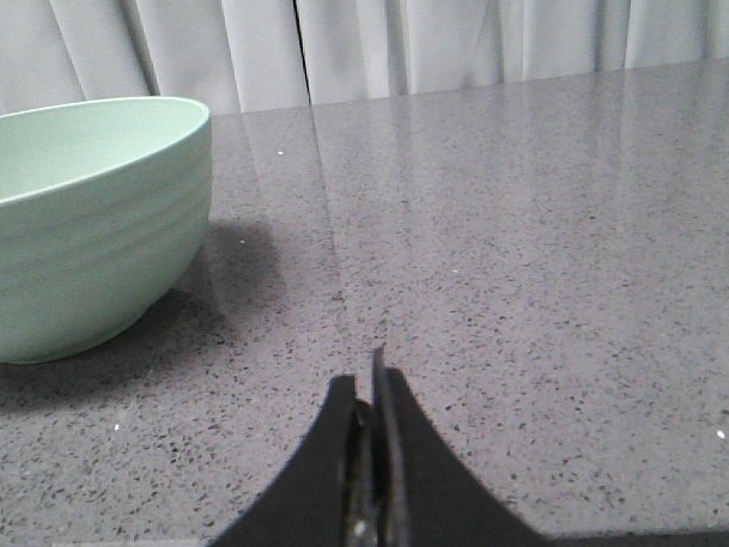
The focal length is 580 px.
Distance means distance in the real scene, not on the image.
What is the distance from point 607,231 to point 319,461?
29.8 centimetres

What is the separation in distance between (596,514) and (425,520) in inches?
5.35

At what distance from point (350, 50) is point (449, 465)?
700mm

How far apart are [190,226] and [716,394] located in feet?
0.756

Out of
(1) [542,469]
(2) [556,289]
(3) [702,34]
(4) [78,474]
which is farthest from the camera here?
(3) [702,34]

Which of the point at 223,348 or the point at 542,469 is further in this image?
the point at 223,348

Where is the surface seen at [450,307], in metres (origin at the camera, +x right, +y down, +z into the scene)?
(0.043, 0.017, 0.289)

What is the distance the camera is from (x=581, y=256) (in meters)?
0.317

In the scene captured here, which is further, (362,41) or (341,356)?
(362,41)

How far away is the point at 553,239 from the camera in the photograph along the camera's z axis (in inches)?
13.28

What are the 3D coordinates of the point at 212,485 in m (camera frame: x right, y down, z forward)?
(-0.053, 0.074, 0.209)

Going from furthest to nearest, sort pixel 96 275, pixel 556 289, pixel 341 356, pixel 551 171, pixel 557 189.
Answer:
1. pixel 551 171
2. pixel 557 189
3. pixel 556 289
4. pixel 341 356
5. pixel 96 275

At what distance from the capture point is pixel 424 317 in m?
0.284

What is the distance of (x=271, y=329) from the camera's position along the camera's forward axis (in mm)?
291

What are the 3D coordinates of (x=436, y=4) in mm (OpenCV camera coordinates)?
(83, -310, 671)

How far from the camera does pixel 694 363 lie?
0.762 ft

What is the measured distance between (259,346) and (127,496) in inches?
3.47

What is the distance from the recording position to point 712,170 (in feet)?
1.298

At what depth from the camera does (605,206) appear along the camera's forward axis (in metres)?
0.367

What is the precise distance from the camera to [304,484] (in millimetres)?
77

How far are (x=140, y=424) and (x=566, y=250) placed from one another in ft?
0.757

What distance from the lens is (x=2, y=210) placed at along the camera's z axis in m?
0.208
